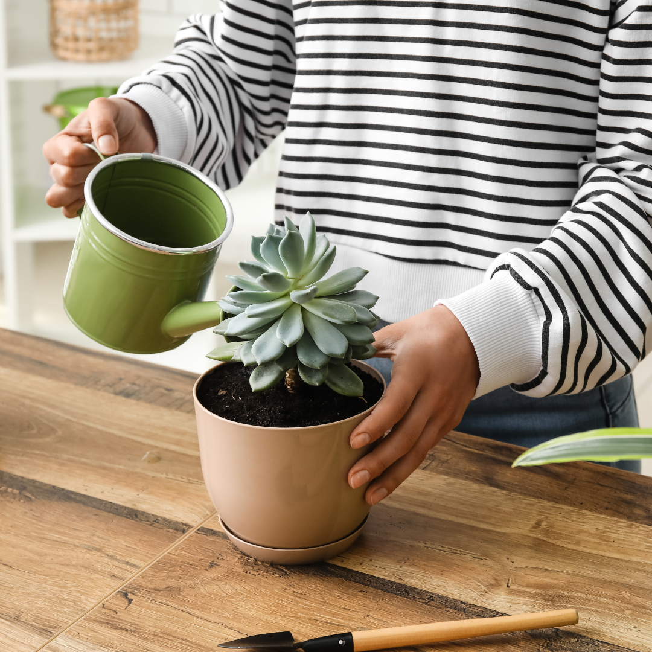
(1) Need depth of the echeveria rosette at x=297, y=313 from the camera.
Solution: Maybe 27.9 in.
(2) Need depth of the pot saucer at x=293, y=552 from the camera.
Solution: Maybe 30.1 in.
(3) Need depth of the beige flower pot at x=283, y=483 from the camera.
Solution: Maybe 28.9 in.
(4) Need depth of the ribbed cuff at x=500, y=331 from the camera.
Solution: Maybe 32.8 in.
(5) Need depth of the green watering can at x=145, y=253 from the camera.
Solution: Maybe 30.7 in.
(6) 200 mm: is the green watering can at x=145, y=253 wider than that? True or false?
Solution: False
